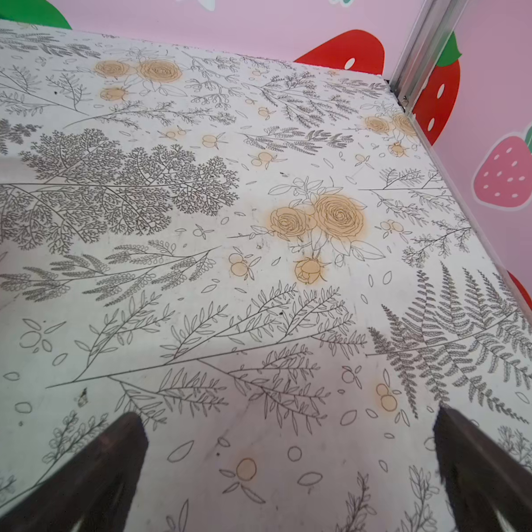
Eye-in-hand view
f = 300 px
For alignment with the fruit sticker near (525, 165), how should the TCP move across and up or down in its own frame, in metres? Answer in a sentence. Aligning the claw with the fruit sticker near (525, 165) in the end effector's frame takes 0.229 metres right and 0.036 metres up.
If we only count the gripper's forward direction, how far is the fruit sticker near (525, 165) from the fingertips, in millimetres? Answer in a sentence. Along where the gripper points, the separation between its tips and the fruit sticker near (525, 165) is 238 millimetres.
